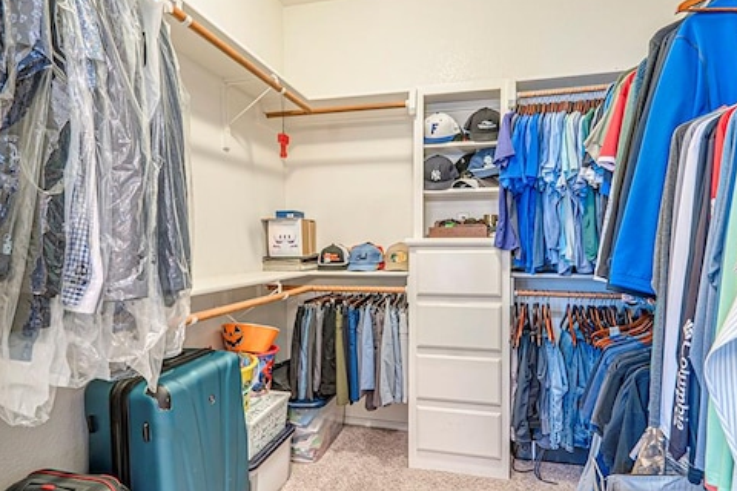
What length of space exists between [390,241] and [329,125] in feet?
2.92

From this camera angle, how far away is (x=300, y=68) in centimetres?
290

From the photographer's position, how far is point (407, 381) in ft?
7.69

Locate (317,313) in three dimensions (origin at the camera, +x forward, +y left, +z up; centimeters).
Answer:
(237, 28, -38)

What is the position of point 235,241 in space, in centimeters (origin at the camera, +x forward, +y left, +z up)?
(241, 74, 2)

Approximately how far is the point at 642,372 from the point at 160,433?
1.69 metres

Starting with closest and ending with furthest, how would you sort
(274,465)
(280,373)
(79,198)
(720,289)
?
(720,289) → (79,198) → (274,465) → (280,373)

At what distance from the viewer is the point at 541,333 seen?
2.21 meters

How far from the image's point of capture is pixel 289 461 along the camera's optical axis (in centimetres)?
217

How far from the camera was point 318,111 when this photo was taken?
2.60 meters

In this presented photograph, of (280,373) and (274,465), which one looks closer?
(274,465)

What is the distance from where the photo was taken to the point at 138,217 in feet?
3.47

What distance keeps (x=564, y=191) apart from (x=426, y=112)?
982mm

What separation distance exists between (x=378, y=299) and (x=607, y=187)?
4.39ft

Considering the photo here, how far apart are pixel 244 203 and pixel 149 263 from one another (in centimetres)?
144

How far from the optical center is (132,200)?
1043 mm

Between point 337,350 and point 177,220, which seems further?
point 337,350

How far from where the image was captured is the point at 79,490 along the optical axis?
1.17 m

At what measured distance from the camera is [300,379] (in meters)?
2.33

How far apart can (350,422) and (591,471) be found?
150cm

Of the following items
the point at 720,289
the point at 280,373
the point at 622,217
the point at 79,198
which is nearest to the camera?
the point at 720,289

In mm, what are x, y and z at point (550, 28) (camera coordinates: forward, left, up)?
(2465, -1057, 1255)

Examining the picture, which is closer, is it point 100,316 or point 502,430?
point 100,316
